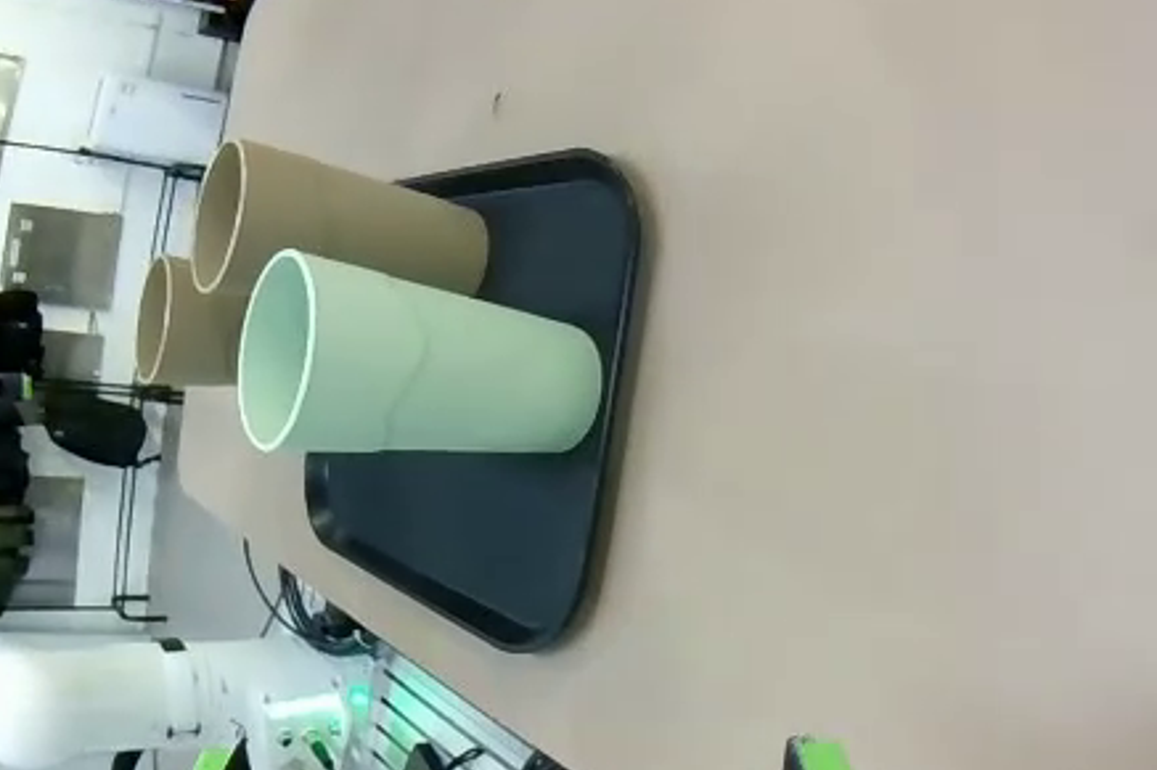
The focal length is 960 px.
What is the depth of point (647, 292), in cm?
44.6
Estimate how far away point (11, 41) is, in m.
3.502
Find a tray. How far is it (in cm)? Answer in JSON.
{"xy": [485, 535], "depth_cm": 54.7}
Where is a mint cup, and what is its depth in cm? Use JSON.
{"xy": [358, 361], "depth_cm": 38.1}
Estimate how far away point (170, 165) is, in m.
3.991
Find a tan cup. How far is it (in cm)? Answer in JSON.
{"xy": [268, 202], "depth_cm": 46.6}
